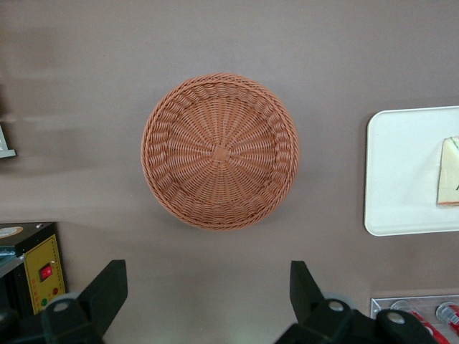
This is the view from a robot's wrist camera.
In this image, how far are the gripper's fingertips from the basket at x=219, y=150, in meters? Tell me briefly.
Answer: I estimate 0.404 m.
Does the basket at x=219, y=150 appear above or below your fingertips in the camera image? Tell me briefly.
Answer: In the camera image, the basket at x=219, y=150 is above the fingertips.
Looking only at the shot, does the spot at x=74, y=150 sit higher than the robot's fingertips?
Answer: Yes.
